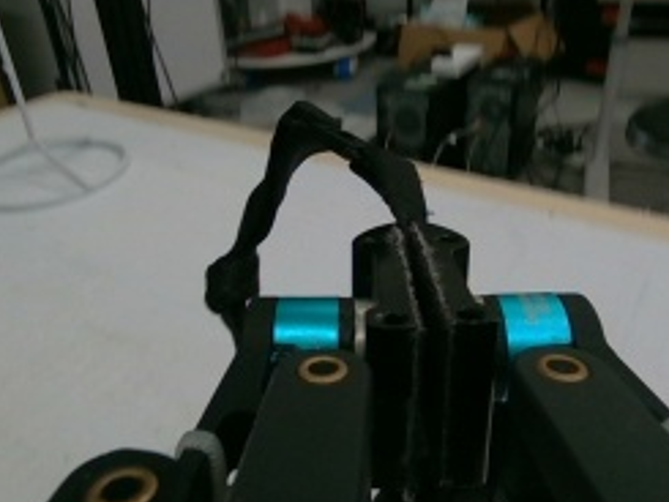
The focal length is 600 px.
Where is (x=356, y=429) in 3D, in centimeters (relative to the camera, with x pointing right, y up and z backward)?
(0.2, -1.8, -6.0)

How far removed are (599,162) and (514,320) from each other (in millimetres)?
1859

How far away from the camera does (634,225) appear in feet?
1.27

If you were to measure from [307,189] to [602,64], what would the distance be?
8.314 feet

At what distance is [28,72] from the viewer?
7.671 feet

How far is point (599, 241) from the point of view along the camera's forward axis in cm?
36.9

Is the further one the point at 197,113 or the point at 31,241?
the point at 197,113

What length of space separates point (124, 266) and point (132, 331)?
7.1cm

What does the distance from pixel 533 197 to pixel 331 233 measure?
0.16 metres

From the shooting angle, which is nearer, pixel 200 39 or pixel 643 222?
pixel 643 222

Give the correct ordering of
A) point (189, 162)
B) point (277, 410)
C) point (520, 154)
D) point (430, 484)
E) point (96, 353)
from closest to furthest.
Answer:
point (277, 410) < point (430, 484) < point (96, 353) < point (189, 162) < point (520, 154)

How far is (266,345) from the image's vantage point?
8.4cm

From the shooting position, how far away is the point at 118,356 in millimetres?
308

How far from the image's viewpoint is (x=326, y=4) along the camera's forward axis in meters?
3.44

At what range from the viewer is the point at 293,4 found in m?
3.15

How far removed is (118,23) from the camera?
1442 millimetres

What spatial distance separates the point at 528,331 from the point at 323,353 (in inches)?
1.18

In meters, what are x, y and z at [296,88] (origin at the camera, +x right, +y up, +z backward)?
(-0.190, 0.812, -2.973)

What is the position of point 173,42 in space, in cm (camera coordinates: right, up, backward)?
(-66.6, 86.5, -246.5)

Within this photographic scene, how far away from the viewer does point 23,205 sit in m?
0.46

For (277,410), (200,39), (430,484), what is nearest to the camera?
(277,410)

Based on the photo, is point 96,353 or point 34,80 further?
point 34,80

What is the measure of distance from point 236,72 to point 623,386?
318.8 centimetres
